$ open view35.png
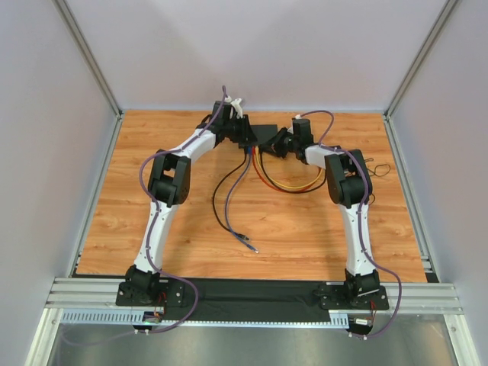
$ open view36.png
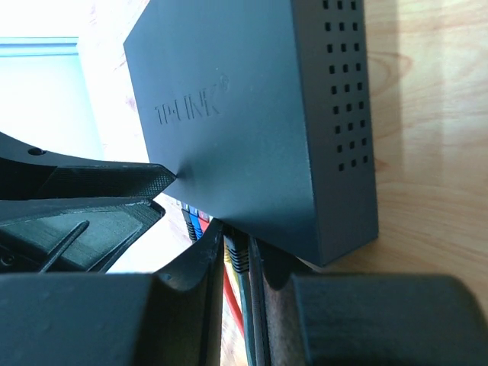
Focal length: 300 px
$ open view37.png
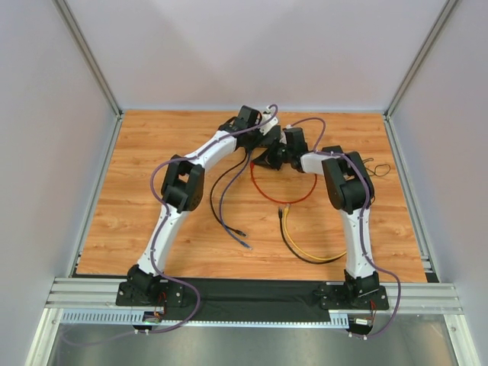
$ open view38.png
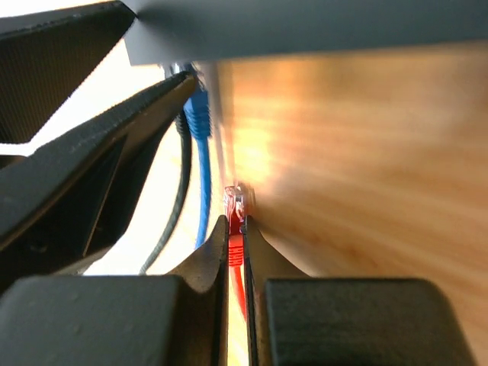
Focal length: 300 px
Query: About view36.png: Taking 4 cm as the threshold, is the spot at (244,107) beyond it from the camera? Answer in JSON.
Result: {"answer": true}
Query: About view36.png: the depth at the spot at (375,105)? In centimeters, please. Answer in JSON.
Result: {"answer_cm": 8.0}
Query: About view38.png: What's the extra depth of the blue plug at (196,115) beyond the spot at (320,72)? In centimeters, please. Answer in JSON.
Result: {"answer_cm": 4.4}
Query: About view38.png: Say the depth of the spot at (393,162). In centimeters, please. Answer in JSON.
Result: {"answer_cm": 7.6}
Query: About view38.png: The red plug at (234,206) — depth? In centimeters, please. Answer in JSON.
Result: {"answer_cm": 14.1}
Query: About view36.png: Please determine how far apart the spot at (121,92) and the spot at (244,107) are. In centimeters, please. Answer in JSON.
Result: {"answer_cm": 30.1}
